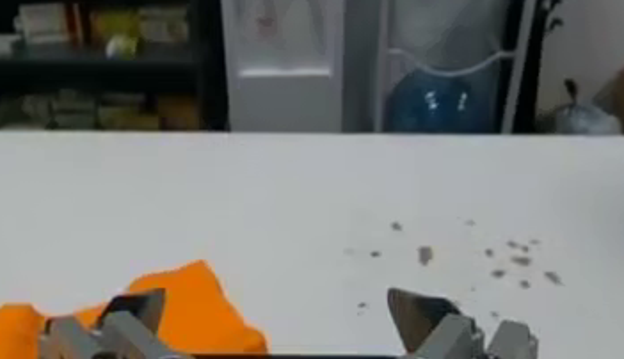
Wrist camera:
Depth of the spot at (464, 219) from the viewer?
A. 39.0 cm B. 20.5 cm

A

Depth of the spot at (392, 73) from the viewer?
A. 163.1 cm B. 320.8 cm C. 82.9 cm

A

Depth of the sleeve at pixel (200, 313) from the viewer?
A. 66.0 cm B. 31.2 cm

B

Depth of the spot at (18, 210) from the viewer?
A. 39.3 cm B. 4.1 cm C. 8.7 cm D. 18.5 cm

A

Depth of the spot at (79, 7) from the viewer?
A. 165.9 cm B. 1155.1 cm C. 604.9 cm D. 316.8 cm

A

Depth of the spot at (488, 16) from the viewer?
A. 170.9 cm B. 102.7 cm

A

